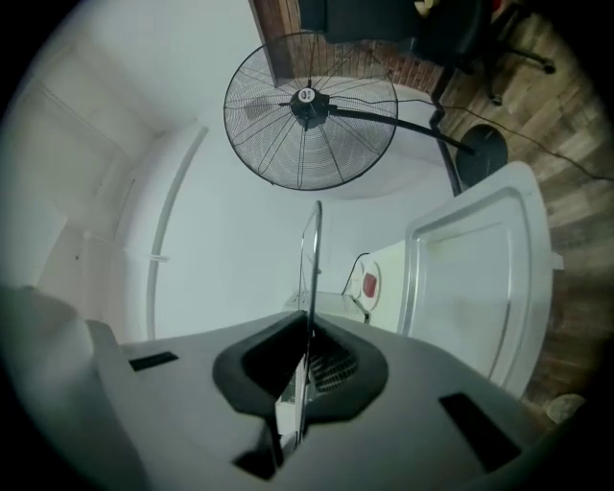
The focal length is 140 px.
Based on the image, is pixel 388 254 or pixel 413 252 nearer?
pixel 413 252

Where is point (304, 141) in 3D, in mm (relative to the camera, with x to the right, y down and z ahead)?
(-19, -444, 555)

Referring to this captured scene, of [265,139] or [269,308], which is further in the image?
[269,308]

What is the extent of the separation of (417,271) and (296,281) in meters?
0.539

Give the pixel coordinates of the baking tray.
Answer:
(474,279)

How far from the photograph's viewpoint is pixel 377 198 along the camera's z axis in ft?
2.326

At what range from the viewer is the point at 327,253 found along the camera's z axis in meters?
0.684

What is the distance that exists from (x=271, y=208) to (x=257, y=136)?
0.363 meters

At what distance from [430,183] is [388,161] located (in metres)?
0.295

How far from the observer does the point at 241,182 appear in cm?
81.8

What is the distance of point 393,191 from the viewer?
70.6cm

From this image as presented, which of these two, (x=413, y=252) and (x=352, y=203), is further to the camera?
(x=352, y=203)

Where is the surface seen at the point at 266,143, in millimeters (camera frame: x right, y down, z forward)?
(-190, -446, 557)

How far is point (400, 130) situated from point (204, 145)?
158.1 cm

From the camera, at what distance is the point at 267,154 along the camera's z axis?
0.576 m

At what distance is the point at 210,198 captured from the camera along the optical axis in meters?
0.824

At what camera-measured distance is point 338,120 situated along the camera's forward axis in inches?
20.92

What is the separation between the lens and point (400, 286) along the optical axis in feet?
0.866
